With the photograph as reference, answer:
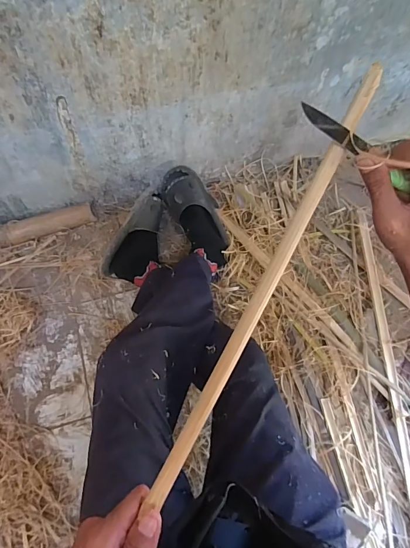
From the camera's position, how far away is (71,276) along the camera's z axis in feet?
3.466

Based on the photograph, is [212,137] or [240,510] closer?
[240,510]

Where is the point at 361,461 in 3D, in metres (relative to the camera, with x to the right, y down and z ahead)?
(0.373, 0.446, 0.855)

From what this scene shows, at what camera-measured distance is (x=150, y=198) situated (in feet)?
3.347

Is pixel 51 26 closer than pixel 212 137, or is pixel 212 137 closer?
pixel 51 26

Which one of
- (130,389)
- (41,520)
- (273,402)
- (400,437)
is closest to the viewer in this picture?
(130,389)

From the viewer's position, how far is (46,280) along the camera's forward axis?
3.437 ft

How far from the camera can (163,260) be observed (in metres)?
1.102

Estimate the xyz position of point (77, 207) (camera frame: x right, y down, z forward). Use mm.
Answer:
(-388, -202, 1091)

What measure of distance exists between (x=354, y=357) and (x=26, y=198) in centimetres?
101.8

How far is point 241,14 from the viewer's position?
2.474ft

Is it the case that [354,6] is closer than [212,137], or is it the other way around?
[354,6]

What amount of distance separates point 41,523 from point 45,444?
16.0cm

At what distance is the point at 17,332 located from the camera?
2.961ft

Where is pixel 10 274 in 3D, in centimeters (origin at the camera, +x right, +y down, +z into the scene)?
(-55.5, 0.1, 102.5)

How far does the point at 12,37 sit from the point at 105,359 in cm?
61.5

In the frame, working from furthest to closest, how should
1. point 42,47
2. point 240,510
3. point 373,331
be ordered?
point 373,331, point 42,47, point 240,510

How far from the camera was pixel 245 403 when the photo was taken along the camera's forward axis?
2.083 feet

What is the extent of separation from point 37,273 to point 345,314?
887mm

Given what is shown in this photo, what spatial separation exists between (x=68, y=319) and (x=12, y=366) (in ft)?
0.584

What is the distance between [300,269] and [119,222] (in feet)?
1.858

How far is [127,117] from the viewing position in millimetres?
896

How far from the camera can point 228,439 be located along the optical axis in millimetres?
613
